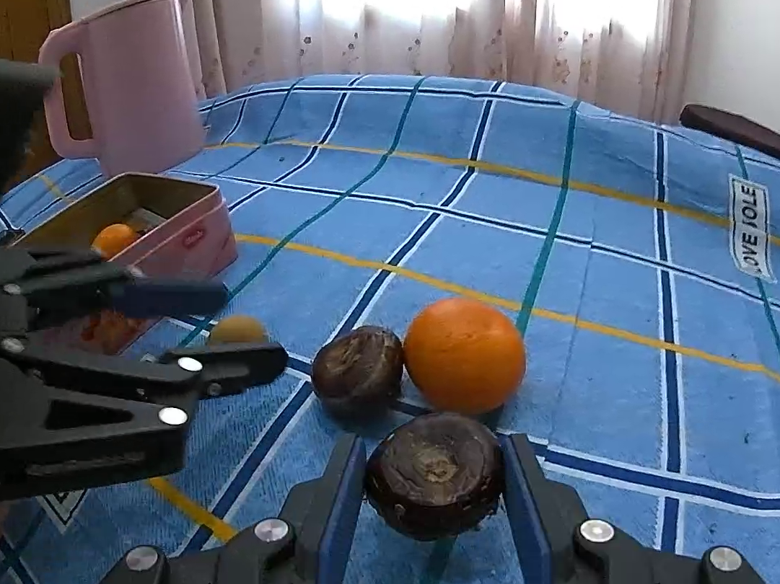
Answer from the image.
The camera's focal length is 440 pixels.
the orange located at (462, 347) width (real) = 4.2 cm.
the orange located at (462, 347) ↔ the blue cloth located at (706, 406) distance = 11.4 cm.
